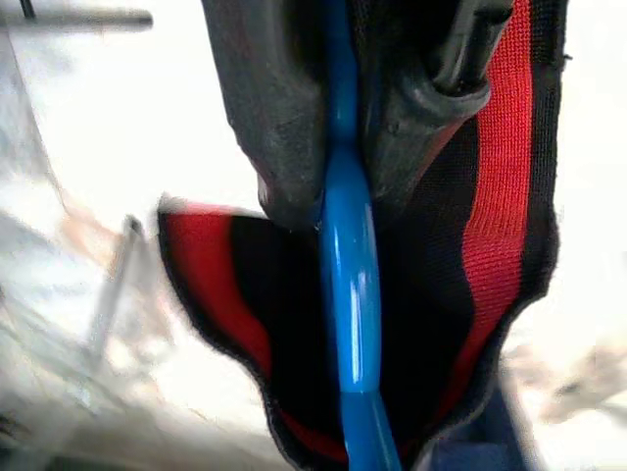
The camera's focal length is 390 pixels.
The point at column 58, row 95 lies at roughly 0.830 meters from the camera.
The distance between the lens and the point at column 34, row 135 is 0.879 meters.
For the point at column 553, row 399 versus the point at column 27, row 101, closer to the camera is the point at column 27, row 101.
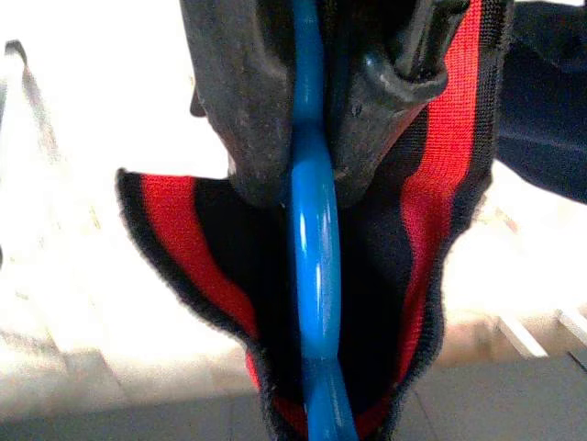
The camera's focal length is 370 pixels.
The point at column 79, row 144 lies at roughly 0.712 meters from the camera.
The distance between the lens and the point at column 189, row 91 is 0.686 meters.
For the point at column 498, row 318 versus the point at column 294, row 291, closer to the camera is the point at column 294, row 291.
